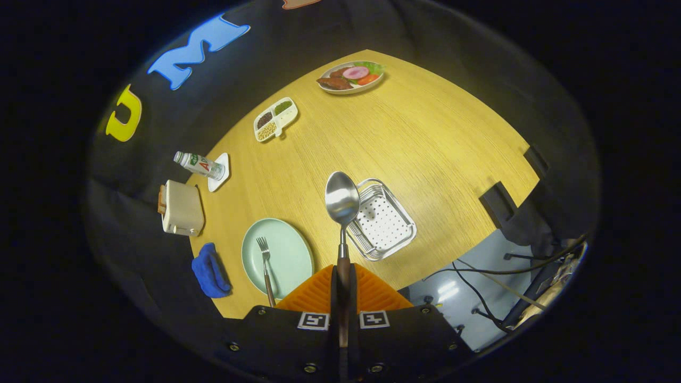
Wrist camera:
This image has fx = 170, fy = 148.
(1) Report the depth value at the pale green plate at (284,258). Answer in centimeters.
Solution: Around 32.5 centimeters
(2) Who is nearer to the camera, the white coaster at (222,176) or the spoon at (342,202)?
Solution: The spoon
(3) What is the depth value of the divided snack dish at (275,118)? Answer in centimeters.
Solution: Around 46.8 centimeters
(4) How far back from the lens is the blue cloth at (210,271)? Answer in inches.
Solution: Around 13.2 inches
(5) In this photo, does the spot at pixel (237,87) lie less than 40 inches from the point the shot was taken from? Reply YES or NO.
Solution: YES
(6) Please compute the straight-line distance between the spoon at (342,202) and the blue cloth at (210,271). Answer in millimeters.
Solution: Around 473 millimeters
